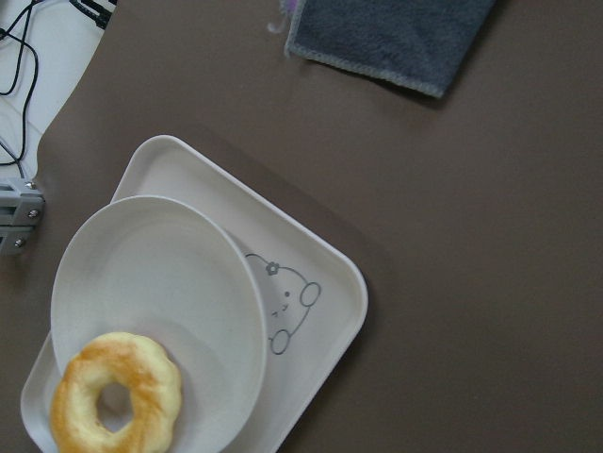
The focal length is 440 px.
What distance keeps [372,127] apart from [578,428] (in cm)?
20.1

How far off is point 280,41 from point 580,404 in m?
0.288

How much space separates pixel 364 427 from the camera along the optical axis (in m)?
0.275

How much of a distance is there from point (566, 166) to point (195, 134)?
0.824ft

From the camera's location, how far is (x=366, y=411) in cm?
27.4

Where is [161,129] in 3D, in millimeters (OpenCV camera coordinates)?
(-115, -78, 357)

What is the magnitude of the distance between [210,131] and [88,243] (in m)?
0.141

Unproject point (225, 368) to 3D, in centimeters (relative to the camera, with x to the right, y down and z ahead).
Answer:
(-5.5, 10.3, 31.4)

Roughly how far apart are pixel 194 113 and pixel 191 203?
7.0 cm

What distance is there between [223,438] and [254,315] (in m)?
0.091

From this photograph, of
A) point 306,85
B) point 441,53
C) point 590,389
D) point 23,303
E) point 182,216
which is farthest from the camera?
point 23,303

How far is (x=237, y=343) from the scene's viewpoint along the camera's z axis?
1.005 feet

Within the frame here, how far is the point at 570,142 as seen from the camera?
0.747 ft

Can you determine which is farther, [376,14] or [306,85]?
[306,85]

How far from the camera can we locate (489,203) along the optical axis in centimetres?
24.4

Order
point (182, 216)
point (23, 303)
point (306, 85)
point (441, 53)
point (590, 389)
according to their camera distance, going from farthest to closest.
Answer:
point (23, 303)
point (182, 216)
point (306, 85)
point (441, 53)
point (590, 389)

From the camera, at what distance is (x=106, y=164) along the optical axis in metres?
0.382

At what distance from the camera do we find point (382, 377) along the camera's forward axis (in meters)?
0.270

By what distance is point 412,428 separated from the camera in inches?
10.37

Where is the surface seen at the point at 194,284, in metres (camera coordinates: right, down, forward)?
(-0.081, 0.044, 0.325)

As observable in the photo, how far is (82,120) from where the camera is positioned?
400 mm

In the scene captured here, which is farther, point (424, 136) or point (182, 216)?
point (182, 216)

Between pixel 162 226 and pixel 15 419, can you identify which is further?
pixel 15 419
